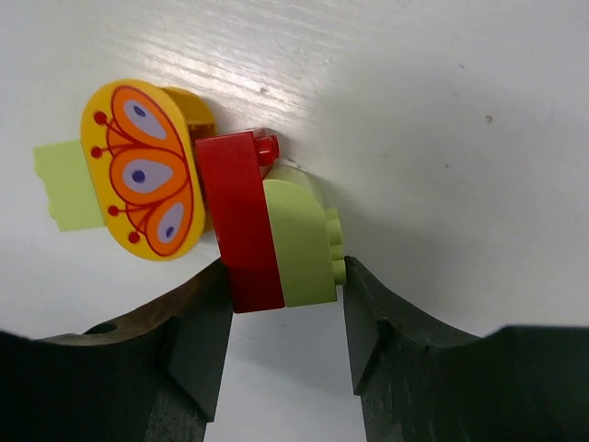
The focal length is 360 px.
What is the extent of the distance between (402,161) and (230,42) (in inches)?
3.22

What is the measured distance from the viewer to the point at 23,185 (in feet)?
0.53

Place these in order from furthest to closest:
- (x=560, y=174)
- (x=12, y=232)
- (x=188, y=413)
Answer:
(x=12, y=232)
(x=560, y=174)
(x=188, y=413)

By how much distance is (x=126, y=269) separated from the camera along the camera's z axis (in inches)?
6.63

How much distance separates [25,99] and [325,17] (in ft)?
0.42

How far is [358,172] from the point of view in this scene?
0.15 meters

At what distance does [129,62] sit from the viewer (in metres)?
0.14

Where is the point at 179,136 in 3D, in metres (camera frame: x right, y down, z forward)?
(-0.041, -0.027, 0.118)

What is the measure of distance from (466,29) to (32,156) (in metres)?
0.19

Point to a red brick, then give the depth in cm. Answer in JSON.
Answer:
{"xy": [242, 222], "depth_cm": 12.2}

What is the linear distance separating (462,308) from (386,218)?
0.05 m

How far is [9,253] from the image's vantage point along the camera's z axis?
17.2 centimetres

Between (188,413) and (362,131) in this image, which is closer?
(188,413)

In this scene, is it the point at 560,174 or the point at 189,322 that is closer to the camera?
the point at 189,322

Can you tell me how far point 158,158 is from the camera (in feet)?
0.40

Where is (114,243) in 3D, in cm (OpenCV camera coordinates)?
(-8.7, 1.2, 16.6)

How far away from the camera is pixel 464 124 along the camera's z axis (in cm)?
13.9

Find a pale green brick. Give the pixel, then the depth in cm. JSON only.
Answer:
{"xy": [302, 244], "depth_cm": 12.3}

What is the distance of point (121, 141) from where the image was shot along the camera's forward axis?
0.395 ft
